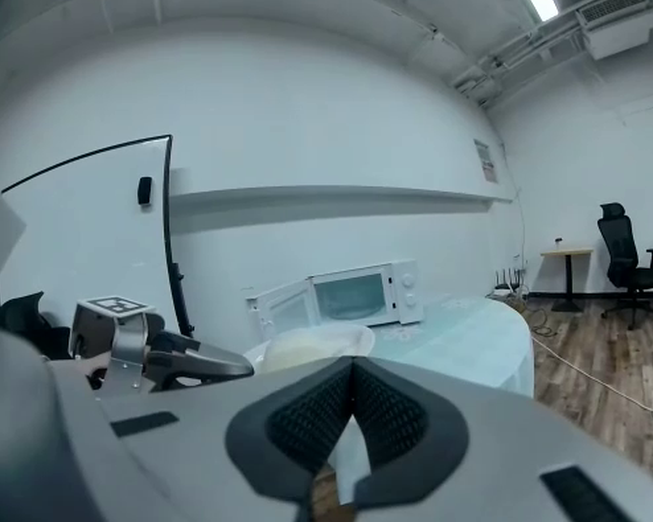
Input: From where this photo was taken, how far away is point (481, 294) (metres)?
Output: Maybe 1.837 m.
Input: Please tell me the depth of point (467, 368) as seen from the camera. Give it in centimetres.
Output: It's roughly 38.2 cm from the lens.
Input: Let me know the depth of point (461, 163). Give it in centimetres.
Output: Looks like 163.4 cm.
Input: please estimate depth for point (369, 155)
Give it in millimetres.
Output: Depth: 1230 mm.
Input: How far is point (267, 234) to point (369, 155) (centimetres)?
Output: Looks like 84.7 cm.
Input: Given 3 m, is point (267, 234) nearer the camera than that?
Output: Yes
